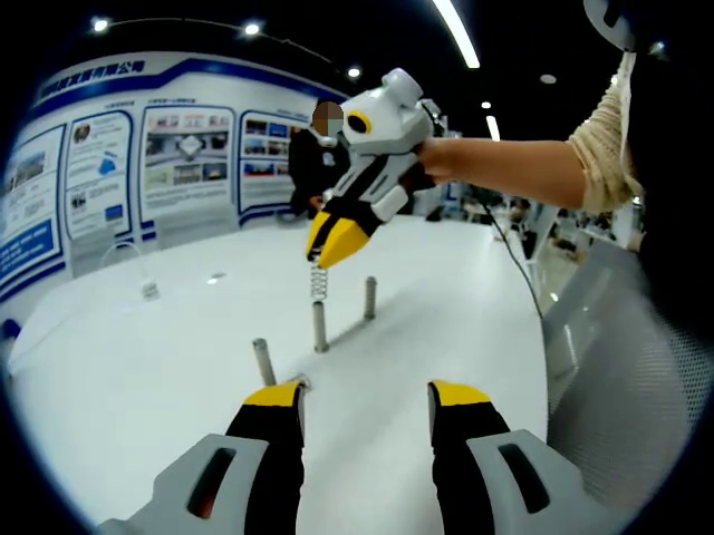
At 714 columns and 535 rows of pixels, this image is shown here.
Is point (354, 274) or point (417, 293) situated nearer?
point (417, 293)

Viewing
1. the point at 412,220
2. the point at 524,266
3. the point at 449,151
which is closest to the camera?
the point at 449,151

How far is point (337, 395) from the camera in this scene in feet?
0.62

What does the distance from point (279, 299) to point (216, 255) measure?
0.41 meters

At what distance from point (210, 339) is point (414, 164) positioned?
1.003ft

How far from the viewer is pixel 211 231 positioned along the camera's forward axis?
36.89 inches

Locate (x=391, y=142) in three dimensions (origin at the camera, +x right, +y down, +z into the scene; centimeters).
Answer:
(2.7, -11.9, 18.9)

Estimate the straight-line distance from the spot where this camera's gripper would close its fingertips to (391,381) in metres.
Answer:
0.10

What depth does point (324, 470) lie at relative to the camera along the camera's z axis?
4.64 inches

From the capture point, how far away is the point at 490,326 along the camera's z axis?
0.967ft

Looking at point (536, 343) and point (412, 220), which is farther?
point (412, 220)

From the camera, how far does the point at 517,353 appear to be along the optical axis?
23.1 cm

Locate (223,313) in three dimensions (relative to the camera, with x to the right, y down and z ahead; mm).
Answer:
(-207, 60, 311)

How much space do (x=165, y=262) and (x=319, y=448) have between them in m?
0.74

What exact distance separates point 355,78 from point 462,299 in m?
3.74

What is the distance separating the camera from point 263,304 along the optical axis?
0.35 meters

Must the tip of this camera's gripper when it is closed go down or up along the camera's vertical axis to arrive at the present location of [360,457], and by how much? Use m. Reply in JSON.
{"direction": "down", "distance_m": 0.072}

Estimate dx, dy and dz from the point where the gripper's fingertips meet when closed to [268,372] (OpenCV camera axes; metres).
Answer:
(-0.080, 0.024, 0.058)

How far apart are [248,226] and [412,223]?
5.628 feet

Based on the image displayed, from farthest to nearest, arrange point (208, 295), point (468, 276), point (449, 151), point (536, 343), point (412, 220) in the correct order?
point (412, 220) > point (468, 276) > point (208, 295) > point (536, 343) > point (449, 151)

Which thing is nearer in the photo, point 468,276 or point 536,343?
point 536,343

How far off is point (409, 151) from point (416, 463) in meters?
0.26

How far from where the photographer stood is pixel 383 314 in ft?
1.08

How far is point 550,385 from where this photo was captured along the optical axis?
0.645 ft

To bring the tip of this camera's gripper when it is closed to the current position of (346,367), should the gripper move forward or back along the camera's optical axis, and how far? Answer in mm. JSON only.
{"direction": "forward", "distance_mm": 111}

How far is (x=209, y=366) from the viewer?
20.3 cm

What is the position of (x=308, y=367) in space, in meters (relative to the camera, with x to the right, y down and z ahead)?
(-0.054, 0.095, 0.224)
